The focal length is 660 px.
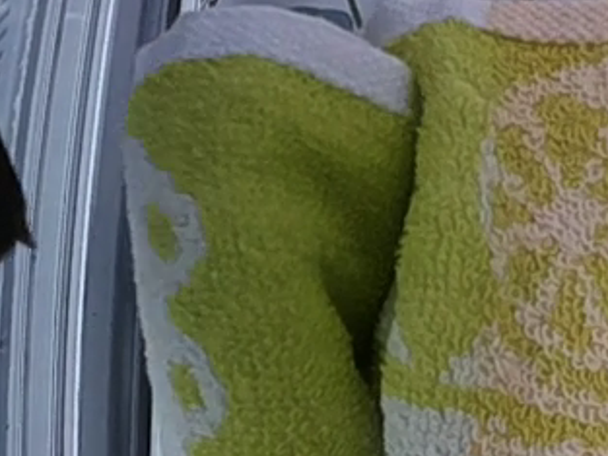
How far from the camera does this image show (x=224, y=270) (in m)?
0.080

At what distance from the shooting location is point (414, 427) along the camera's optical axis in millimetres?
84

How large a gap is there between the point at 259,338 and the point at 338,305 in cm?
1.4

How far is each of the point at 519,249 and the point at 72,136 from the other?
0.546 ft

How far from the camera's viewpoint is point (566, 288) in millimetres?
76

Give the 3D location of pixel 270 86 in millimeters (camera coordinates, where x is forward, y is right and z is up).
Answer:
(83, -4, 18)

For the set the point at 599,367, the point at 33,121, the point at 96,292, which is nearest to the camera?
the point at 599,367

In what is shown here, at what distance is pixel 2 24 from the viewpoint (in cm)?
27.9

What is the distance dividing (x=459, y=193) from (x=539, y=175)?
0.037 ft

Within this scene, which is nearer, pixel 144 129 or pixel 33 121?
pixel 144 129

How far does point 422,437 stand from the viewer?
8.3 cm

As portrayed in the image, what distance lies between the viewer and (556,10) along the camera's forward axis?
83 mm

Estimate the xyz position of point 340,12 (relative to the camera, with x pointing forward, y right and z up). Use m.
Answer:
(0.127, 0.008, 0.043)

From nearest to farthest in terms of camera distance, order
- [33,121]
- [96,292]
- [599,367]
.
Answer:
[599,367] → [96,292] → [33,121]

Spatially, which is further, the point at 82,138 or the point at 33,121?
the point at 33,121

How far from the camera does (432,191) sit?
89mm

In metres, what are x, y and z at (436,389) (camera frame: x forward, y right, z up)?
(0.084, 0.017, -0.021)

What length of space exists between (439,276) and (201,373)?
34 mm

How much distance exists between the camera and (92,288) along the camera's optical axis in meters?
0.189

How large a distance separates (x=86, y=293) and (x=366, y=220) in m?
0.123

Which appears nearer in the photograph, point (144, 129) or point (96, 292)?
point (144, 129)

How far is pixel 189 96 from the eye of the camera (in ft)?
0.268
